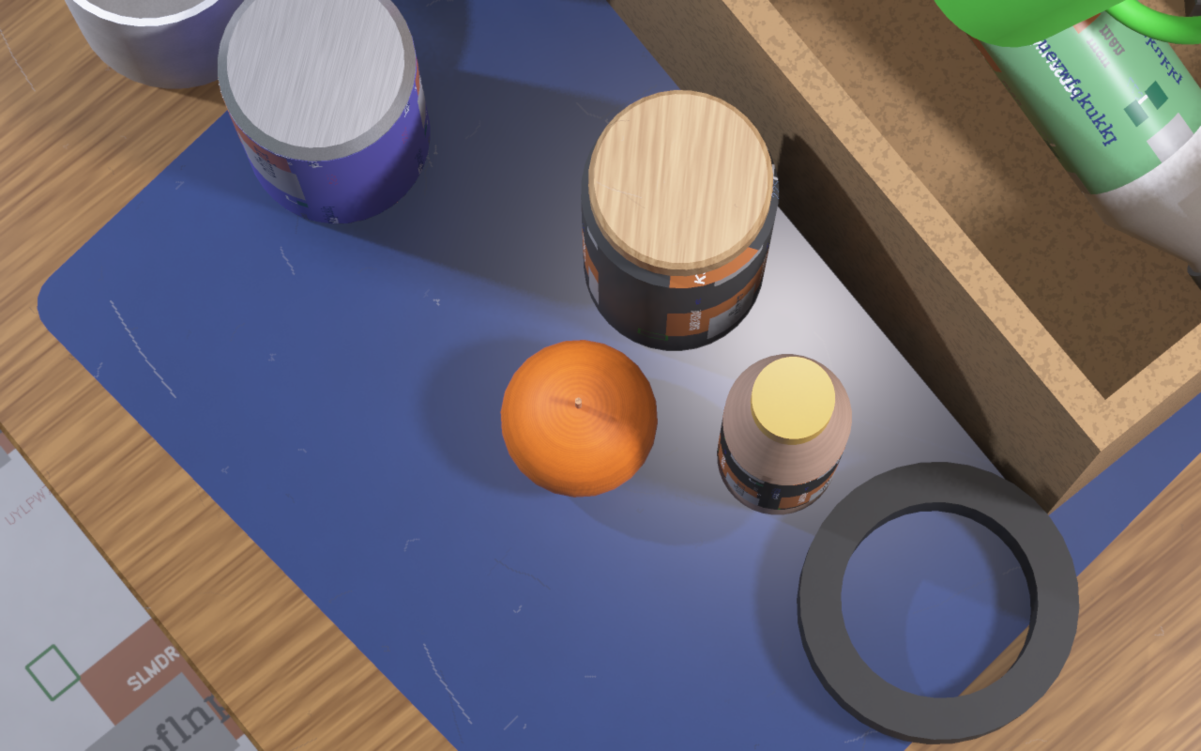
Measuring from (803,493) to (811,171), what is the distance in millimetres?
124

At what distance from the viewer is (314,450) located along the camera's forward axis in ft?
4.440

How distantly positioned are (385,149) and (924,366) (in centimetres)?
22.9

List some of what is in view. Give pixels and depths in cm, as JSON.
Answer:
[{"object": "bottle", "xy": [782, 434], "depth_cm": 122.4}, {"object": "can", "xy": [326, 103], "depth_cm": 126.6}]

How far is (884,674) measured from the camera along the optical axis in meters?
1.336

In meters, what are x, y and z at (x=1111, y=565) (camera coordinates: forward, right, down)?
(1.344, 0.201, 0.075)

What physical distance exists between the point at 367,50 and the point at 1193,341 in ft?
1.059

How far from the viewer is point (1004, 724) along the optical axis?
130.8cm

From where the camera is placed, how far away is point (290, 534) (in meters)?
1.347

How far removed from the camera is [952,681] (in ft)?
4.381

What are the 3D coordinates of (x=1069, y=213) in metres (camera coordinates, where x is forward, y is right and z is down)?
(1.367, 0.187, -0.065)

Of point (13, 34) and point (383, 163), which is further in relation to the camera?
point (13, 34)

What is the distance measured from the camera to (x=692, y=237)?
1.221 metres

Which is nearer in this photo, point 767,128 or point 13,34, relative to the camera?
point 767,128

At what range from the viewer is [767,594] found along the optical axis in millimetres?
1342

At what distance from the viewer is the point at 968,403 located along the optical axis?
1312 mm

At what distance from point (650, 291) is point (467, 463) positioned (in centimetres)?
14.0
